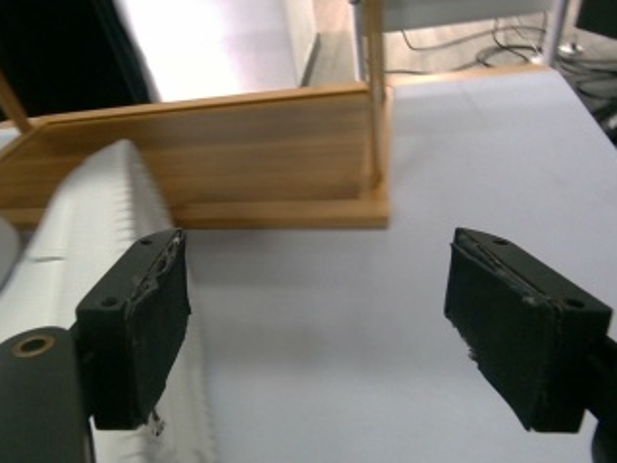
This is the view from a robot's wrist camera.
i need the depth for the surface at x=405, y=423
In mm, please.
195

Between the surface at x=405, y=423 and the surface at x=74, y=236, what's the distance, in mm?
170

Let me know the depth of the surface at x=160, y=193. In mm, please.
364

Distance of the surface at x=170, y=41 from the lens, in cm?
177.6

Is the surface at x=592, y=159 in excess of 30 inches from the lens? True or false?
false

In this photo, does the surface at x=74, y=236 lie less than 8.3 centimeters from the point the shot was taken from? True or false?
false

